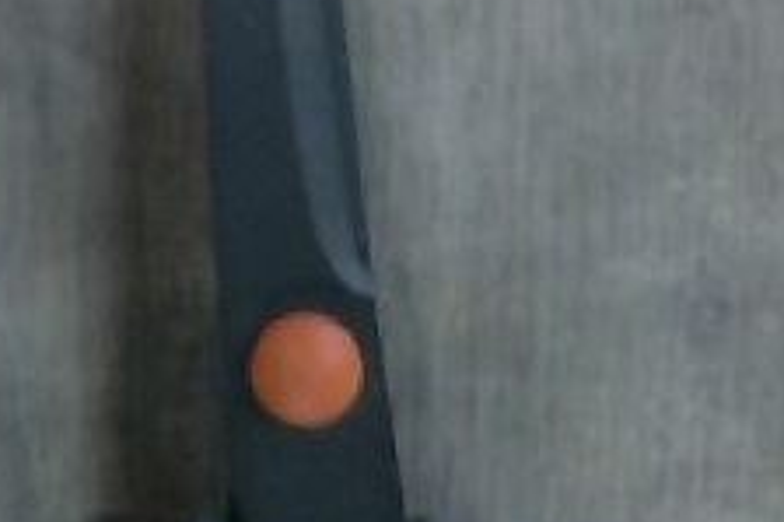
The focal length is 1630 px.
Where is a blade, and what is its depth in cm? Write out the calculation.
Pixel: (309, 492)
Edges: (208, 35), (340, 19)
Size in the image = √((340 - 208)² + (35 - 19)²) = 133 px
True size ≈ 1.2 cm
Depth = focal length · true size / size in the image = 1630 · 1.2 / 133 = 14.7 cm
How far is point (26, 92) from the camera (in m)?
0.149
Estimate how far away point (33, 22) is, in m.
0.148
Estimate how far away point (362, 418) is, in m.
0.144
